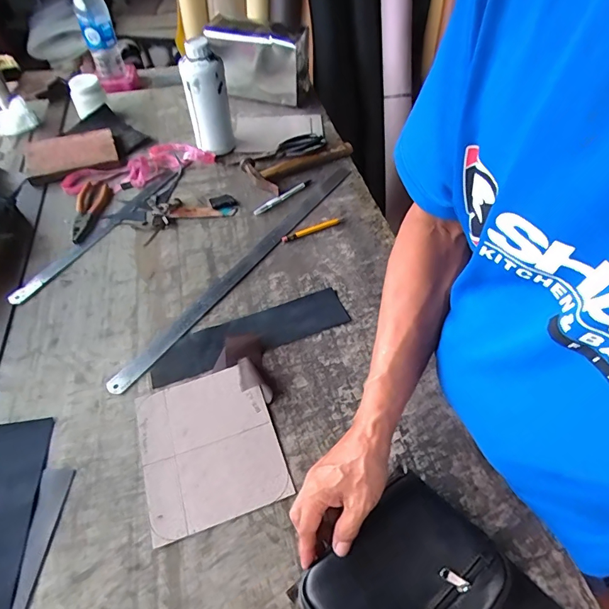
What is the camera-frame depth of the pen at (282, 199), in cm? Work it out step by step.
Opposite edges: (253, 214), (310, 180)
Actual size across the view ≈ 13.3 cm
Size in pixels = √((310 - 253)² + (214 - 180)²) = 66 px
Focal length ≈ 420 px
Distance = focal length · actual size / size in pixels = 420 · 13.3 / 66 = 84.6 cm
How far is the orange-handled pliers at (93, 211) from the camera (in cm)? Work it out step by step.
Opposite edges: (108, 185), (72, 241)
Actual size across the view ≈ 12.7 cm
Size in pixels = √((108 - 72)² + (241 - 185)²) = 67 px
Distance = focal length · actual size / size in pixels = 420 · 12.7 / 67 = 79.6 cm
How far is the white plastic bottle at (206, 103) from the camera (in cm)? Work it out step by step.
Opposite edges: (194, 37), (221, 155)
Actual size across the view ≈ 25.4 cm
Size in pixels = √((221 - 194)² + (155 - 37)²) = 121 px
Distance = focal length · actual size / size in pixels = 420 · 25.4 / 121 = 88.2 cm
